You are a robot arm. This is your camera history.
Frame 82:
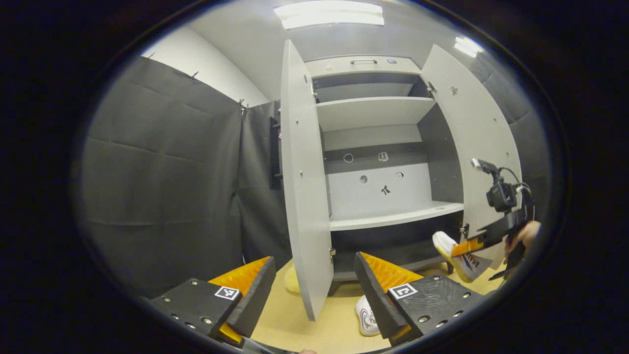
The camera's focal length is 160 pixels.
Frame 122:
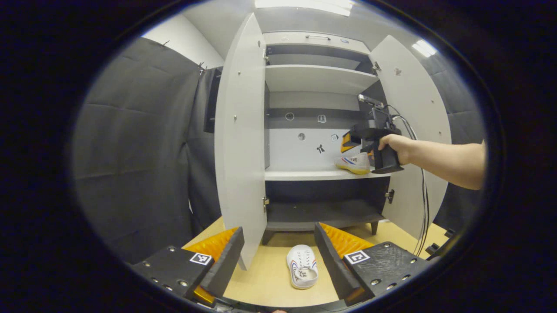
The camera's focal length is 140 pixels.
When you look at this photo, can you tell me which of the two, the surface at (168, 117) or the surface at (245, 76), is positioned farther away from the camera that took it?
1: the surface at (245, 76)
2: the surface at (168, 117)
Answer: 2
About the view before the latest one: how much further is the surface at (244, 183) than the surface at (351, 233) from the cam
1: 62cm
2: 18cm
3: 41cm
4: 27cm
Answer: 4
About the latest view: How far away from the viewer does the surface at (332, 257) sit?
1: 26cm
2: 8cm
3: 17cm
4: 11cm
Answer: 2
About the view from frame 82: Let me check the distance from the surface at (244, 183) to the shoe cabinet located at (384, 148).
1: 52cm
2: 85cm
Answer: 2
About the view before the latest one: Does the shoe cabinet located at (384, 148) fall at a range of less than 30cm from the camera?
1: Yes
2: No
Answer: 2
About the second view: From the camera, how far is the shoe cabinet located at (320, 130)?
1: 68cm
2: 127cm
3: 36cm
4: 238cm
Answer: 1
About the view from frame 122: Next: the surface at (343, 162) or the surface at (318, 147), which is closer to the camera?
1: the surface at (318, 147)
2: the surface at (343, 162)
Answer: 2
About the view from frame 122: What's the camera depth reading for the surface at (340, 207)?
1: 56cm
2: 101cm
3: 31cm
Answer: 1
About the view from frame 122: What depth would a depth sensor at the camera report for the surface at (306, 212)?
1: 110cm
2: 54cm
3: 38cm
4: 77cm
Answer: 2
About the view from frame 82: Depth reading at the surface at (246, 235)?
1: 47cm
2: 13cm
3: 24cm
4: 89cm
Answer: 4
